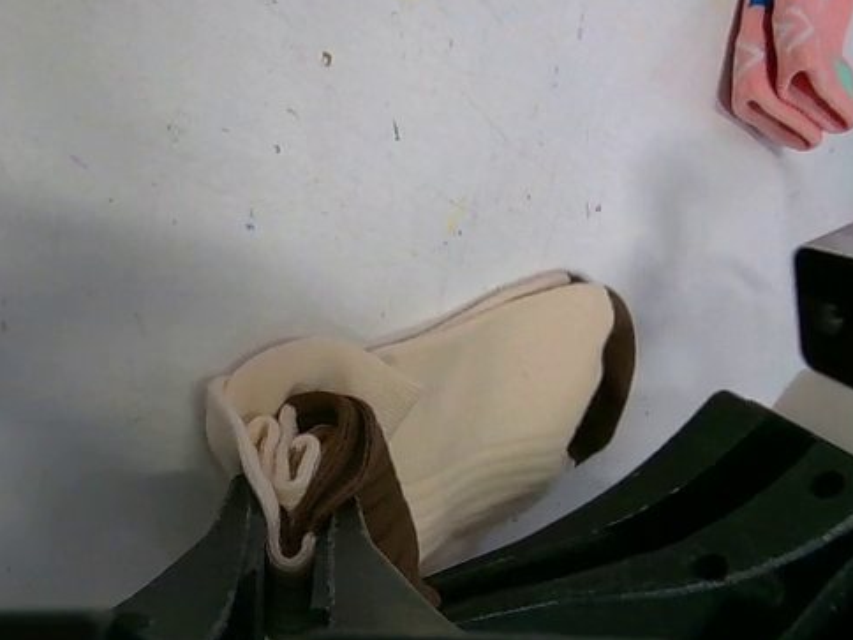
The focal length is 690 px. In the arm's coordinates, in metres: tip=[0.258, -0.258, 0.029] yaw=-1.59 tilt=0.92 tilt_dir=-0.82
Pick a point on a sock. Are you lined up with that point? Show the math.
Sock: pixel (811, 30)
Spot straight below the gripper: (247, 469)
Offset right in the picture ≈ 0.217 m
Offset up in the picture ≈ 0.120 m
Picture right, in the arm's axes = (cos(yaw), sin(yaw)) = (cos(-1.59), sin(-1.59)) = (-0.019, -1.000)
Picture up, in the arm's axes = (-sin(yaw), cos(yaw)) = (1.000, -0.019)
Move = offset right × picture right + offset up × picture up = 0.217 × (-0.019, -1.000) + 0.120 × (1.000, -0.019) = (0.116, -0.219) m
New position = tip + move = (0.258, -0.258) + (0.116, -0.219) = (0.374, -0.477) m
Length of the move = √(0.116² + (-0.219)²) = 0.248 m
Lined up (within 0.02 m)? 0.248 ≥ 0.02, so no
